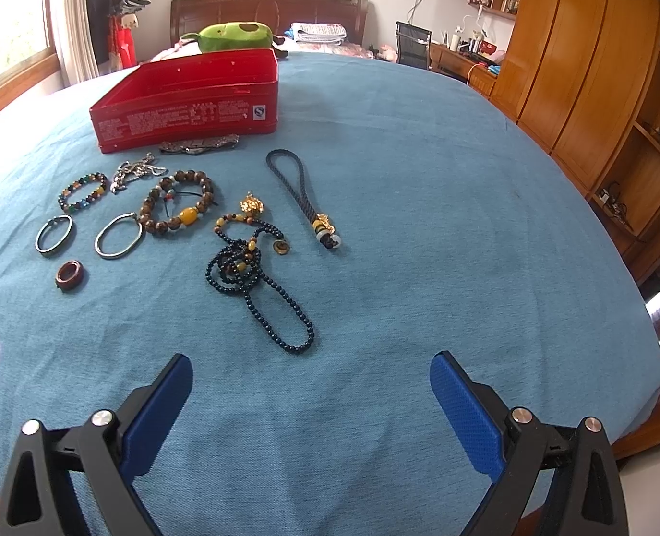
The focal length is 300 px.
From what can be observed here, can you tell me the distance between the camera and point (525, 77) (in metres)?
1.313

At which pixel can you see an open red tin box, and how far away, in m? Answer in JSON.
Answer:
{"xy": [189, 107], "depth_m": 0.278}

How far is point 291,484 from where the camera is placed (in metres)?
0.129

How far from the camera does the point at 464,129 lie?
45.3cm

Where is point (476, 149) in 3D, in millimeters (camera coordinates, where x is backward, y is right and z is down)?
(-406, 238, -189)

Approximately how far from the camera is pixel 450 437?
156mm

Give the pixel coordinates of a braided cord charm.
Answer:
[302,198]

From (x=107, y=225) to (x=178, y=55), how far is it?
2.350 m

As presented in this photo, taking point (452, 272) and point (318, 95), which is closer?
point (452, 272)

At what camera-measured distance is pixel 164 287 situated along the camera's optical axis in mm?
189

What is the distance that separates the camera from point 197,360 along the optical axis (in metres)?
0.164

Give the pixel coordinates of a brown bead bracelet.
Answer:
[177,203]

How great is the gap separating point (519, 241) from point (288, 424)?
0.298 m

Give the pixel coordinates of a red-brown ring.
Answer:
[70, 276]

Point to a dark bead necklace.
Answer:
(258, 279)

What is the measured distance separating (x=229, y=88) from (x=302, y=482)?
0.364 meters

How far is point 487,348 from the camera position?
20.0cm

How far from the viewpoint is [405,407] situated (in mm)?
166

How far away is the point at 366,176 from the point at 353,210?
6.1 centimetres

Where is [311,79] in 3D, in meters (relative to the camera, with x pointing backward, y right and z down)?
(-0.488, -0.031, -0.365)

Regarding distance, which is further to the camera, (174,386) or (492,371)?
(492,371)

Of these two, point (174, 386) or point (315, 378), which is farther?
point (315, 378)
